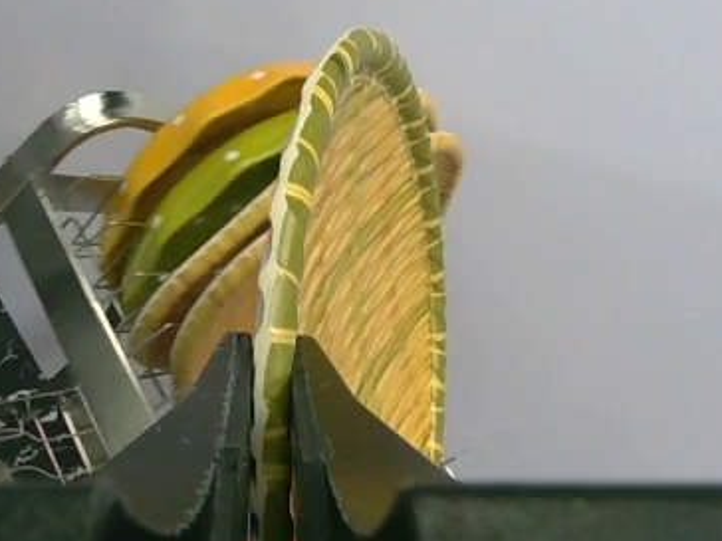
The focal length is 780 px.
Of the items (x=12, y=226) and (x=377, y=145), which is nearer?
(x=377, y=145)

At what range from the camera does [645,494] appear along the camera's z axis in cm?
3.6

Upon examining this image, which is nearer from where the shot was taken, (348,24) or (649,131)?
(649,131)

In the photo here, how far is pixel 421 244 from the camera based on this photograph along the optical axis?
26.0 cm

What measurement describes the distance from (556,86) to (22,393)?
1.897 feet

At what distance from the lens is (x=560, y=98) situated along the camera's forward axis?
578 mm

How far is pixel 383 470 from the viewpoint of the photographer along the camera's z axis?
8.3 cm

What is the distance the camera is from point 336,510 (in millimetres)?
69

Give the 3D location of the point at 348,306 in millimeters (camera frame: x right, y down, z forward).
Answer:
(-4, 10, 214)

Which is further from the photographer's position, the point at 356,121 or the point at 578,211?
the point at 578,211

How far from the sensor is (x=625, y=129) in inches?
22.21

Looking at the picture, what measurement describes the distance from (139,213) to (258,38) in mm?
330

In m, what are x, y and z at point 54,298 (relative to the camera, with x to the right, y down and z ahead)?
(-0.147, 0.013, 0.361)

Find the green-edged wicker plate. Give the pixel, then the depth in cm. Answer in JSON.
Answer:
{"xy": [375, 234], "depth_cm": 22.8}

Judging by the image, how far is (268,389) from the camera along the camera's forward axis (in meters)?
0.121

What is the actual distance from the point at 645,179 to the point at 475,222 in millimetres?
124

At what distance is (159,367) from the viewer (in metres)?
0.372

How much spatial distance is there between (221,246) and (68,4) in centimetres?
51.9
